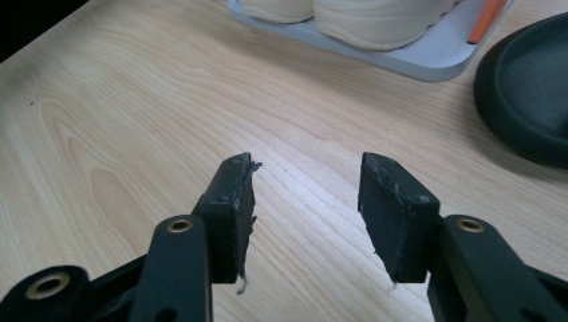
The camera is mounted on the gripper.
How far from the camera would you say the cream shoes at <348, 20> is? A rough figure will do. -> 19 centimetres.
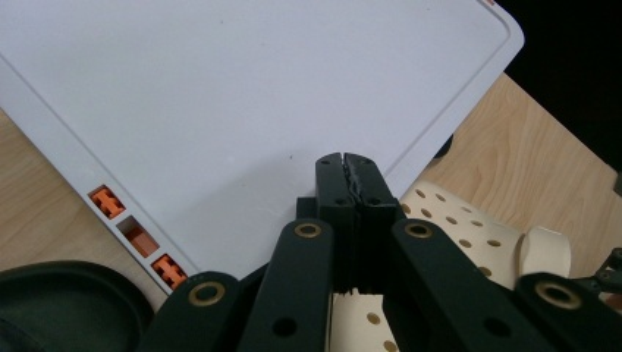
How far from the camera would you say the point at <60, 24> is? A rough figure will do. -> 11 centimetres.
